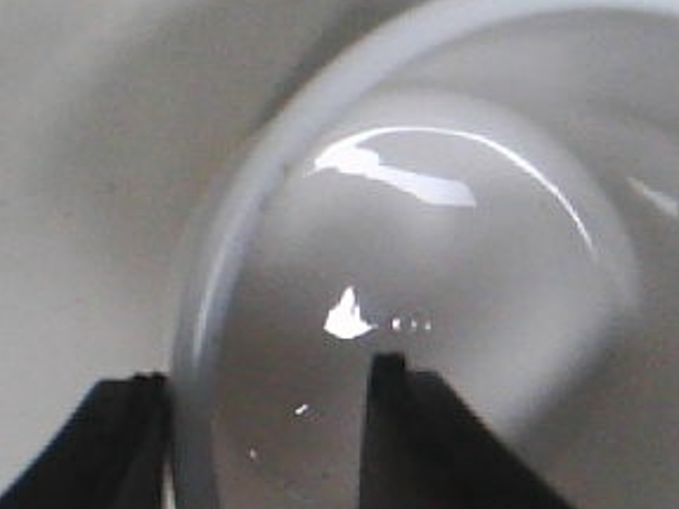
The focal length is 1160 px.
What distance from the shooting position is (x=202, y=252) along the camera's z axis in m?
0.13

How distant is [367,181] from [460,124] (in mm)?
18

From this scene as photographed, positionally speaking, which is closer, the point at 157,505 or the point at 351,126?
the point at 157,505

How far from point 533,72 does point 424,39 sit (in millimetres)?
43

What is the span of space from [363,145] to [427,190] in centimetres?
1.3

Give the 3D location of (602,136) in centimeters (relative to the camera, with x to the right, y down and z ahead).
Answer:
(4.0, -1.8, 17.8)

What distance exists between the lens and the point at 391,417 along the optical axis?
11.2 cm

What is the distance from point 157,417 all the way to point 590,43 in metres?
0.07

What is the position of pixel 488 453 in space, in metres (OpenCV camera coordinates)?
(0.013, 0.017, 0.101)

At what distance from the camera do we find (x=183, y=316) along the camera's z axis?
0.12m

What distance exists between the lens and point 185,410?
12.1cm

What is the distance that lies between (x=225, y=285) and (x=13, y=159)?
0.09 metres

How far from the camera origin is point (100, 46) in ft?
0.67

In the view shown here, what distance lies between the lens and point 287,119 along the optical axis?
0.13 metres

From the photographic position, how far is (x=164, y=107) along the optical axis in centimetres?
20.7

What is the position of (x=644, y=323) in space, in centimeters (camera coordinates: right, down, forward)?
(4.9, 1.1, 19.1)

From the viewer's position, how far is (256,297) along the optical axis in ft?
0.64

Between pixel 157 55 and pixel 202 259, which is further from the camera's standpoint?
pixel 157 55

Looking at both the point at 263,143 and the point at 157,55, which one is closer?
the point at 263,143

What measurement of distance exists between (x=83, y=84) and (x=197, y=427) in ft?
0.33

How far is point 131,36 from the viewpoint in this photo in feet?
0.68
